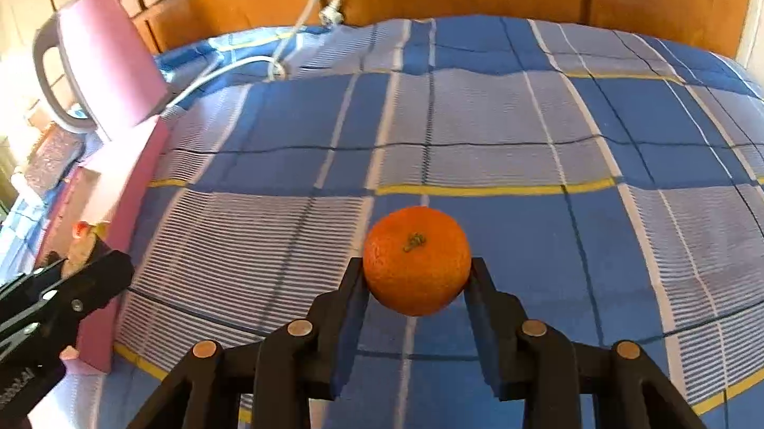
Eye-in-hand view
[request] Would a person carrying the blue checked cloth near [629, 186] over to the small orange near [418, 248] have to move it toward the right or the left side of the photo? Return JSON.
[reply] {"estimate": "left"}
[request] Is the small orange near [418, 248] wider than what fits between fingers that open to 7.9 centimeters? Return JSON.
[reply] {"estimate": false}
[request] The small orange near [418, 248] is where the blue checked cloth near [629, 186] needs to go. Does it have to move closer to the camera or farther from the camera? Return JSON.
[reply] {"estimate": "closer"}
